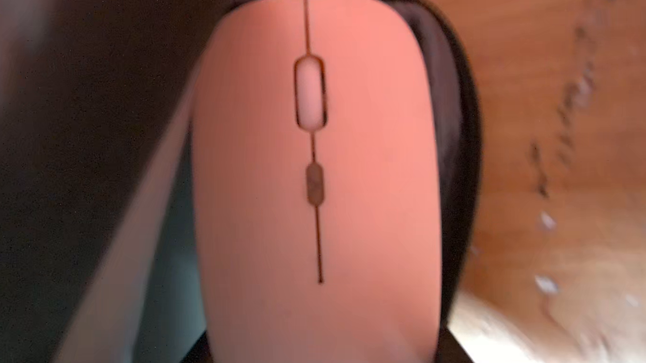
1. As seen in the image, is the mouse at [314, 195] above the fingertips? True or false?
True.
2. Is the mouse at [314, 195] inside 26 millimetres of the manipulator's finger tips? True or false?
False.
